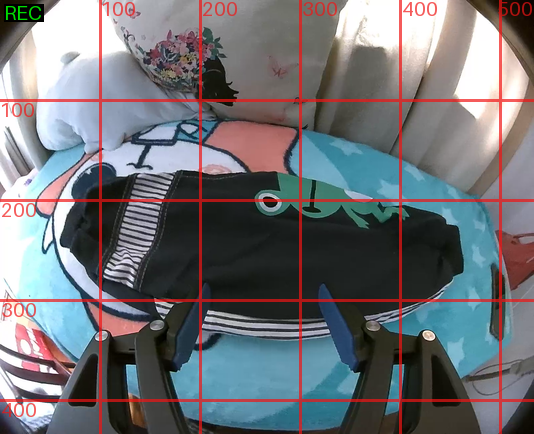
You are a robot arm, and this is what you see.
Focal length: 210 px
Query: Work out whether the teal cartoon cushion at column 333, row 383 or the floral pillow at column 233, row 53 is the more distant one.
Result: floral pillow
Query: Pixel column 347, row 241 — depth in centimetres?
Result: 19.2
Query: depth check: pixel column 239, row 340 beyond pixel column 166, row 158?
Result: No
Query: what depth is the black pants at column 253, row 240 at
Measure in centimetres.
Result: 18.5
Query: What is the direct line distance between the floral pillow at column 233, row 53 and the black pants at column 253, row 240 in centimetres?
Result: 21.8
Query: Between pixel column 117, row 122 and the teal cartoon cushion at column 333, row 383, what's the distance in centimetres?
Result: 46.8
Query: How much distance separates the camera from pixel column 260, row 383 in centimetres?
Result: 14.0
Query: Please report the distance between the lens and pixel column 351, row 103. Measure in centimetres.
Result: 27.9
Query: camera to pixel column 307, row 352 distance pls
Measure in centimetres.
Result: 16.0
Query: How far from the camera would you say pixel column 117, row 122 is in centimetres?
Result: 24.6
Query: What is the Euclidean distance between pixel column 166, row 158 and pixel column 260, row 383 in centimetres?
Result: 30.5
